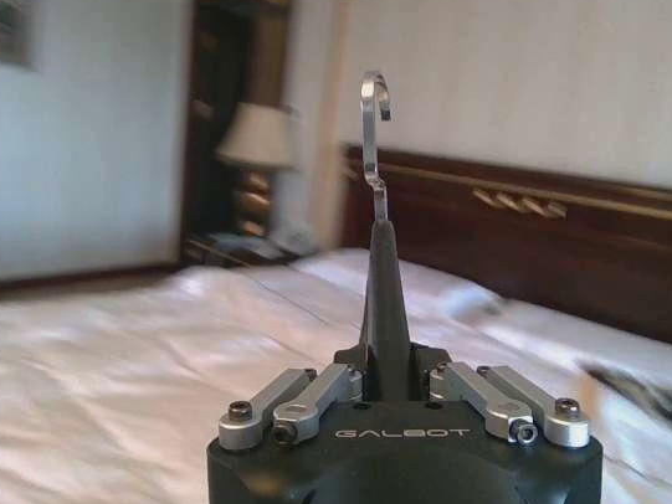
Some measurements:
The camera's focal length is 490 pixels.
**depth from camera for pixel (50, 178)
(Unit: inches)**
I'd estimate 126.6 in.

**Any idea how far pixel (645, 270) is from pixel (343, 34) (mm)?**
About 1856 mm apart.

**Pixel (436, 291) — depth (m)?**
Its depth is about 1.925 m.

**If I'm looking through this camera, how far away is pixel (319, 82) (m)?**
2.729 m or so.

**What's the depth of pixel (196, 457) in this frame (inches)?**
It's 35.2 in away.

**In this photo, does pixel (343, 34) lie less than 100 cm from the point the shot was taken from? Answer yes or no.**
no

